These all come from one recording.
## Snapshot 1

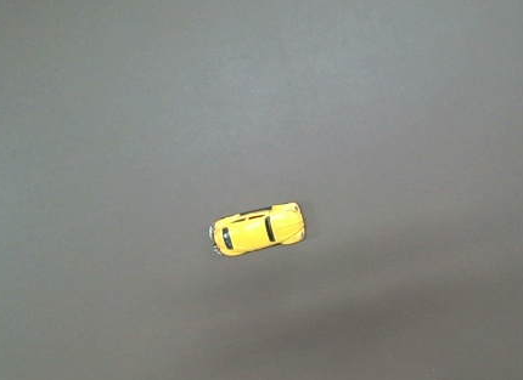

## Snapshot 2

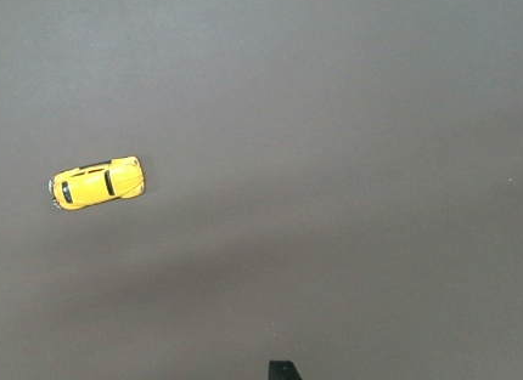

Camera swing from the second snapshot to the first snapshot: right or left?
left
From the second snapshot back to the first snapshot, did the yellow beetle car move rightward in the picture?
yes
